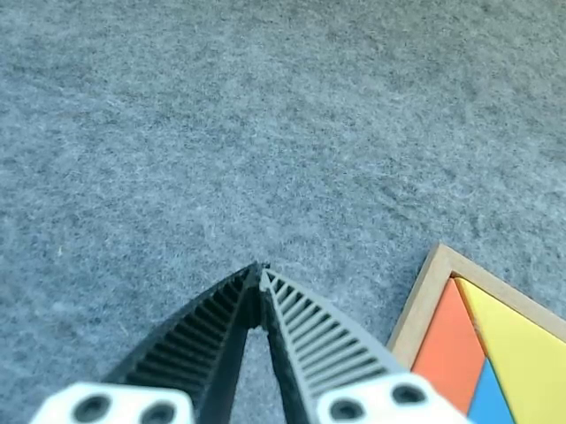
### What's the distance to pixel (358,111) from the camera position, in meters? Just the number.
0.213

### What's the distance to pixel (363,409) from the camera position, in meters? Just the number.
0.070

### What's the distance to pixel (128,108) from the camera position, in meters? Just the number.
0.187

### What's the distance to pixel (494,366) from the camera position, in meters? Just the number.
0.162

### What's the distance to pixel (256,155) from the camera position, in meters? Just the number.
0.190

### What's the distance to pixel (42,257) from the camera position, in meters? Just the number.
0.155

